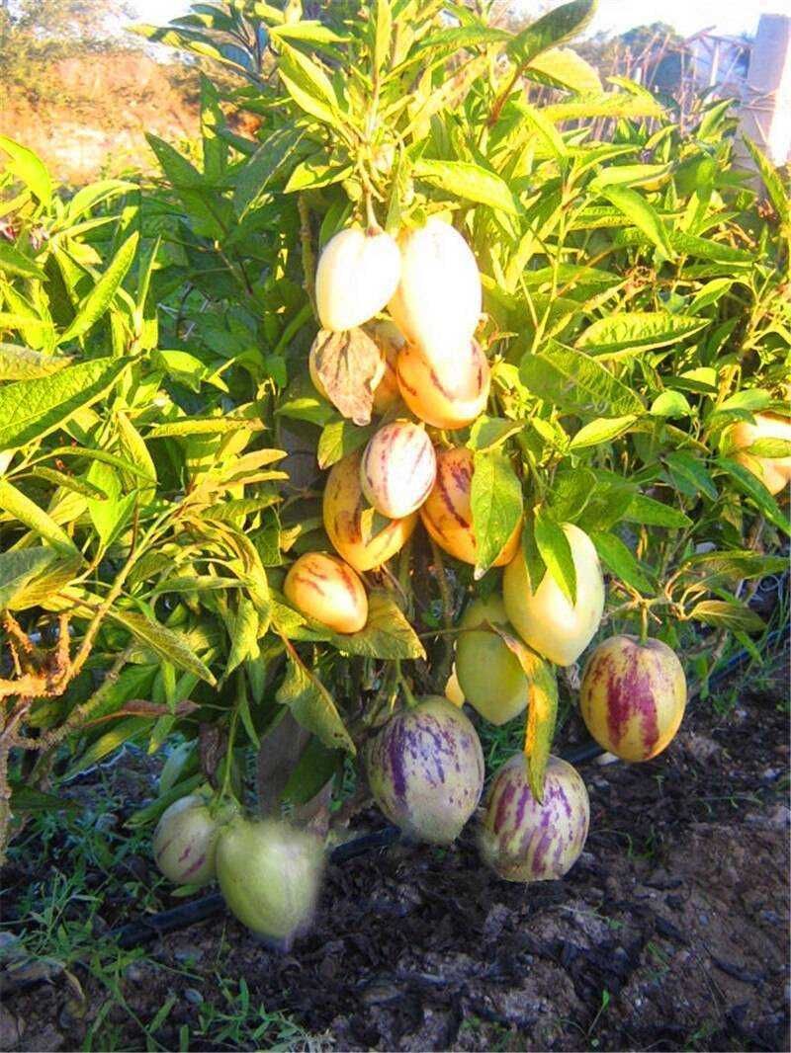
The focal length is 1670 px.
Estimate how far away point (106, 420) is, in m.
1.068
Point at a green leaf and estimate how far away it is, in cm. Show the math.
Pixel: (536, 708)
Opposite edges: (519, 639), (542, 799)
Size in pixels = √((542 − 519)² + (799 − 639)²) = 162 px
Actual size ≈ 11.6 cm
Distance from the camera = focal length × actual size ÷ size in pixels = 1670 × 11.6 ÷ 162 = 119.6 cm
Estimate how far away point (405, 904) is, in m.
1.549
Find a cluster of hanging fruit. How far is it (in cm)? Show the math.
Pixel: (487, 666)
Opposite edges: (424, 228), (435, 840)
Size in pixels = √((435 − 424)² + (840 − 228)²) = 612 px
Actual size ≈ 43.5 cm
Distance from the camera = focal length × actual size ÷ size in pixels = 1670 × 43.5 ÷ 612 = 118.7 cm
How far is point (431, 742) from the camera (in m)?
1.242
